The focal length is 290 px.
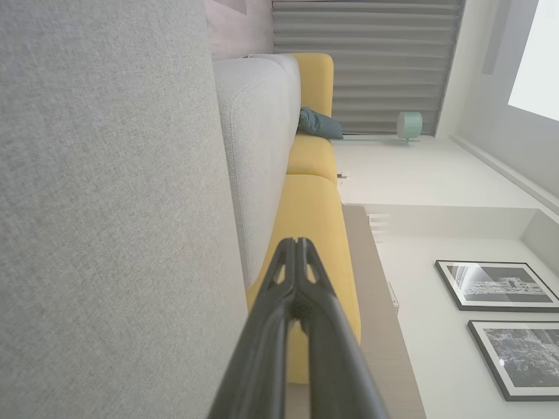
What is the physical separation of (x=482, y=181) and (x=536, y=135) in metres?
0.56

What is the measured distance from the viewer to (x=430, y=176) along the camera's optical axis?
2.43 metres

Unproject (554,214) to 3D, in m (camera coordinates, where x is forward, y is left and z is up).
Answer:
(1.818, -1.914, -0.030)

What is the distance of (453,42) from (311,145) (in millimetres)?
2233

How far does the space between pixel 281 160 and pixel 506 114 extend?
2643 mm

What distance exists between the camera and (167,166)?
0.790 feet

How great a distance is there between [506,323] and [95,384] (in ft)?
5.95

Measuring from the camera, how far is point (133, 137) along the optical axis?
197 millimetres

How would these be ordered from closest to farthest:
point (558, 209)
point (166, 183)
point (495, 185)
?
1. point (166, 183)
2. point (558, 209)
3. point (495, 185)

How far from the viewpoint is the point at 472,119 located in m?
3.08

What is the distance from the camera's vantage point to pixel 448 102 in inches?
126.48

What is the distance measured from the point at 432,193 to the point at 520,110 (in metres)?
1.26

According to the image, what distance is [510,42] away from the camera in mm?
2472

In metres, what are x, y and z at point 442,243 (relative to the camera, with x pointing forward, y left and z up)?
(2.014, -1.205, -0.250)

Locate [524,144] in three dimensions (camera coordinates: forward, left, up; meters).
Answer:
(2.314, -2.122, 0.569)

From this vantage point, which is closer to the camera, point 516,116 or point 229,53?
point 229,53

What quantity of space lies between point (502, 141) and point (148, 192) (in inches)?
130.48

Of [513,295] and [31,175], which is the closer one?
[31,175]

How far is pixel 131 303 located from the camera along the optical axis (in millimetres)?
195

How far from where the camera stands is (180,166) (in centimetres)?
26.3

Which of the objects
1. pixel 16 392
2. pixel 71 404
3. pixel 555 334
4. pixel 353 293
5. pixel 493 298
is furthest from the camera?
pixel 493 298

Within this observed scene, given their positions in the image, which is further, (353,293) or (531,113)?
(531,113)

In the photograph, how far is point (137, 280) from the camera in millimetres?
200
